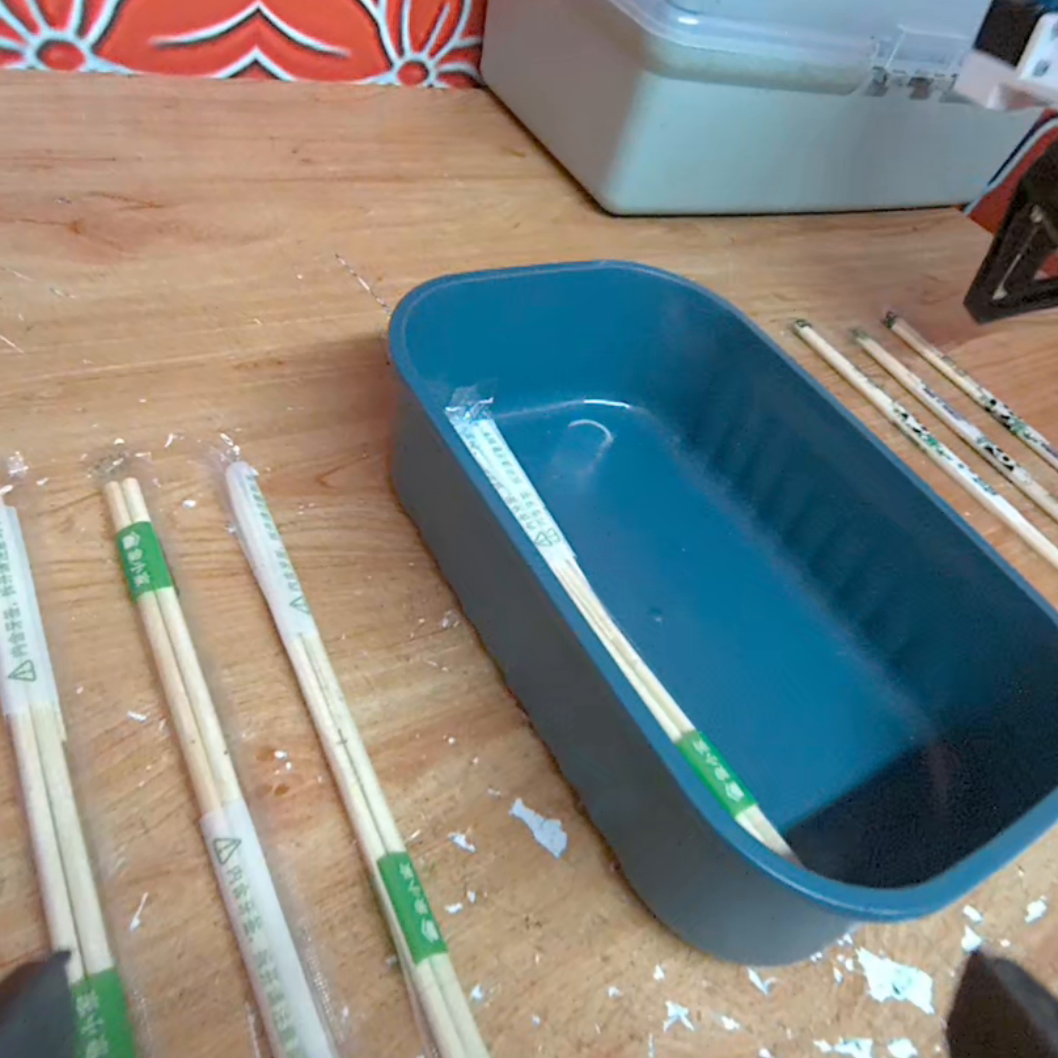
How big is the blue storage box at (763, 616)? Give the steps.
True span: about 24.9 cm
Opposite edges: (544, 266), (945, 906)
Apparent span = sqrt((945 - 544)^2 + (906 - 266)^2) = 755 px
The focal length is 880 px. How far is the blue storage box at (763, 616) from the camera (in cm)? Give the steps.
Depth = focal length * true span / apparent span = 880 * 24.9 / 755 = 29.0 cm
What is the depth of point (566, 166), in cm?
55.9
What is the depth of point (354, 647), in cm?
28.2
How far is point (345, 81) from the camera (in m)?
0.565
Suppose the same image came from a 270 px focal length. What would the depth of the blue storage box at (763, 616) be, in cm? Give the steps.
Depth = focal length * true span / apparent span = 270 * 24.9 / 755 = 8.9 cm
